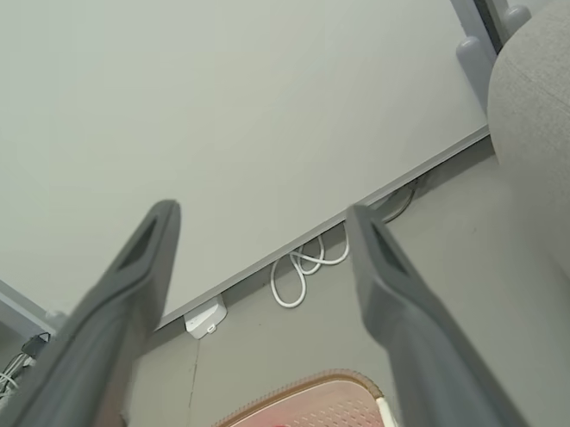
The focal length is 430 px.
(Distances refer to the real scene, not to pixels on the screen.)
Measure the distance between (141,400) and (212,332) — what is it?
206 mm

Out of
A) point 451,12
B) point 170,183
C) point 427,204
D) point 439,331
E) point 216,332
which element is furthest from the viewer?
point 216,332

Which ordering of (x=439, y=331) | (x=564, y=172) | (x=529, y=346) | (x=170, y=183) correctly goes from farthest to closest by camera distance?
(x=170, y=183) > (x=529, y=346) > (x=564, y=172) > (x=439, y=331)

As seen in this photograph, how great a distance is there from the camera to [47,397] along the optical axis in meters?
0.060

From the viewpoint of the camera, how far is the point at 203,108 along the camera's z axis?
658mm

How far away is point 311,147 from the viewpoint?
72.0 centimetres

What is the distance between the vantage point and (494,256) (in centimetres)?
65.0

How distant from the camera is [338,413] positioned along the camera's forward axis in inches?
20.51

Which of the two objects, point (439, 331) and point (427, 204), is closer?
point (439, 331)

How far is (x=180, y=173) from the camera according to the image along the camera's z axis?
0.721 metres

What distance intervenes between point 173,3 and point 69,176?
344 millimetres

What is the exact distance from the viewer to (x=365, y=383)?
449 millimetres

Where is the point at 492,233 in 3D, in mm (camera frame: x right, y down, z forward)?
(327, 31, 679)

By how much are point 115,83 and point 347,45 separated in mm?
358

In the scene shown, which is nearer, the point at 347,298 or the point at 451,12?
the point at 451,12

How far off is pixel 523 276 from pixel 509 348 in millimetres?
110

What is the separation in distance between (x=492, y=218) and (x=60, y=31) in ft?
2.375

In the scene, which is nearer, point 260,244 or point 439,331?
point 439,331

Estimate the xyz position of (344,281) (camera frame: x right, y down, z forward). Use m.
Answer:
(0.108, 0.125, 0.790)

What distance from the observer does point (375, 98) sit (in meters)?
0.681

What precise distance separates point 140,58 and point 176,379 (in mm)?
637

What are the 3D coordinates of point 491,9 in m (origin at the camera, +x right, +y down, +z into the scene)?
(0.311, -0.307, 0.624)

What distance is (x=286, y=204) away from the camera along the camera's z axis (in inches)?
30.73
